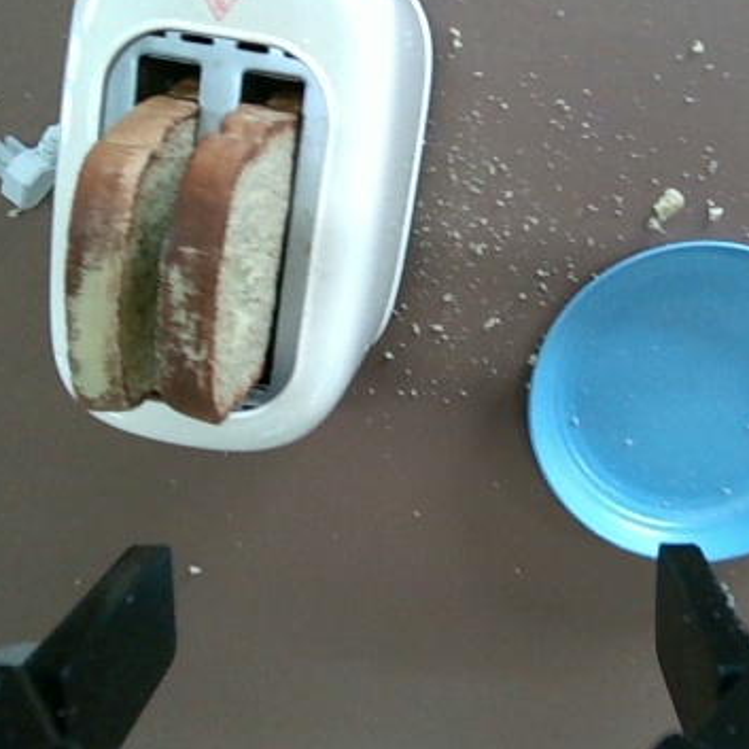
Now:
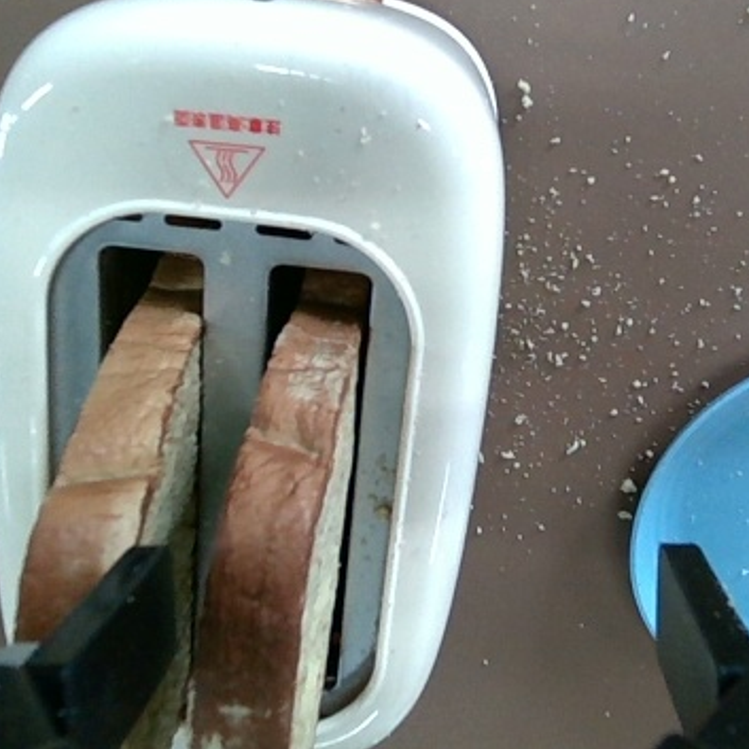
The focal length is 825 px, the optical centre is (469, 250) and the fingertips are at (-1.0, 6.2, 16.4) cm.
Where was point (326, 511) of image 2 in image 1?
[256, 170]
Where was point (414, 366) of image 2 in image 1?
[329, 137]
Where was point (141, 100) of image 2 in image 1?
out of view
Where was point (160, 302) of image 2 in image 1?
[172, 97]
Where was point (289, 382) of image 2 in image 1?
[243, 115]
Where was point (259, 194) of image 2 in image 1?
[238, 19]
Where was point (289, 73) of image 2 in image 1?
out of view
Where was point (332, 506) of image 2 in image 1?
[263, 179]
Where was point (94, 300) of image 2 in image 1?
[132, 90]
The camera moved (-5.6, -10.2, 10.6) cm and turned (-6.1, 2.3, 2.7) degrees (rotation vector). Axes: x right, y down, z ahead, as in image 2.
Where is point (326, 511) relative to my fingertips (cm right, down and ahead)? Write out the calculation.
Match in image 1: (256, 170)
Lens distortion: small
With the camera's turn undone = (256, 170) rotated by (6.1, -2.3, -2.7) degrees = (211, 90)
Shift in y = 90 − 511 = -421 px
Pixels from centre = 90 − 250 = -160 px
Depth = (focal length × move down − pixels from centre × move ahead) ÷ shift = (825 × (-10.2) − (-160) × 10.6) ÷ (-421) = (-8415 − (-1696)) ÷ (-421) = -6719 ÷ (-421) = 16.0 cm
Right of the camera = (x − centre x) × depth ÷ focal length = (326 − 469) × 16.0 ÷ 825 = -2.8 cm
Down from the camera = (y − centre y) × depth ÷ focal length = (511 − 250) × 16.0 ÷ 825 = 5.1 cm
From the fingertips = (right, down, depth) − fingertips = (-2.8, 5.1, 16.0) − (-1.0, 6.2, 16.4) = (-1.8, -1.1, -0.4) cm
Is that point where the fingertips would close? maybe
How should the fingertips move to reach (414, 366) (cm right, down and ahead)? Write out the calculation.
Match in image 1: (329, 137)
Lens distortion: small
With the camera's turn undone = (329, 137) rotated by (6.1, -2.3, -2.7) degrees = (284, 52)
Shift in y = 52 − 366 = -314 px
Pixels from centre = 52 − 250 = -198 px
Depth = (focal length × move down − pixels from centre × move ahead) ÷ shift = (825 × (-10.2) − (-198) × 10.6) ÷ (-314) = (-8415 − (-2098.8)) ÷ (-314) = -6316.2 ÷ (-314) = 20.1 cm
Right of the camera = (x − centre x) × depth ÷ focal length = (414 − 469) × 20.1 ÷ 825 = -1.3 cm
Down from the camera = (y − centre y) × depth ÷ focal length = (366 − 250) × 20.1 ÷ 825 = 2.8 cm
From the fingertips = (right, down, depth) − fingertips = (-1.3, 2.8, 20.1) − (-1.0, 6.2, 16.4) = (-0.3, -3.4, 3.7) cm
Is that point where the fingertips would close? no
